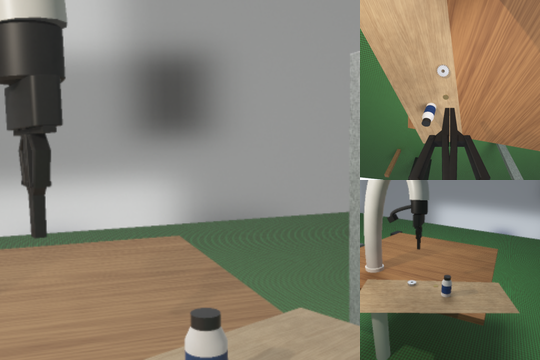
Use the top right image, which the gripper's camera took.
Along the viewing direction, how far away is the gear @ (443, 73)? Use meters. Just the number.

0.271

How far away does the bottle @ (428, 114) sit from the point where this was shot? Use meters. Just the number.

0.294

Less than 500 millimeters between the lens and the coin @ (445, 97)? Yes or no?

Yes

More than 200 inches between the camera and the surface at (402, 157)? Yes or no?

No

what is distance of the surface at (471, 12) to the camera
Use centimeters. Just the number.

20.6

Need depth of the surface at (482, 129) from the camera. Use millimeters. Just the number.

428

